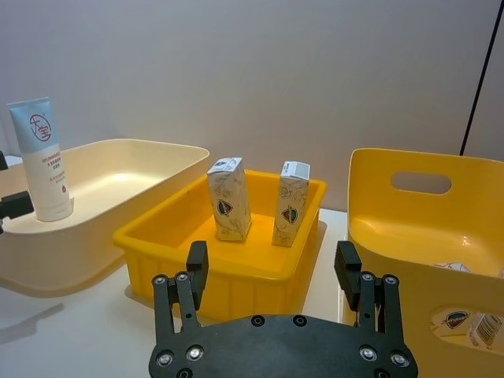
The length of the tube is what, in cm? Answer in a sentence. My estimate is 17.5 centimetres.
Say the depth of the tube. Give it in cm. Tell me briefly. Roughly 41.9 centimetres.
